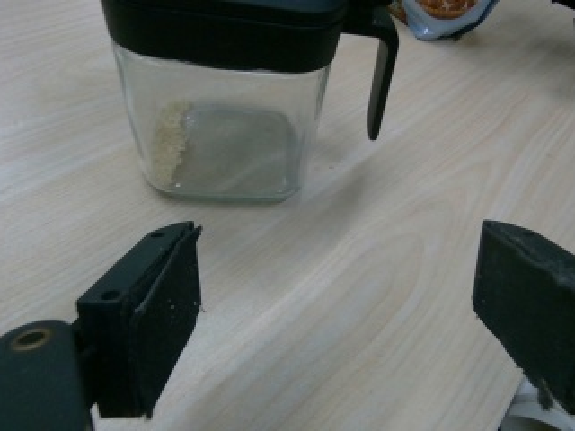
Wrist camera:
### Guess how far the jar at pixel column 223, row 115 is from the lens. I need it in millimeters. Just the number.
140

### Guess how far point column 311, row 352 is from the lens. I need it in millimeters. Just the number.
136

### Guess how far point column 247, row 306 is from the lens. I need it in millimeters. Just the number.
144

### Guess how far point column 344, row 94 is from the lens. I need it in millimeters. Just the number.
236

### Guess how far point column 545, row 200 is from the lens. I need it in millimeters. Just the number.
198

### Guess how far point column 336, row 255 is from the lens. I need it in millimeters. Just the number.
163

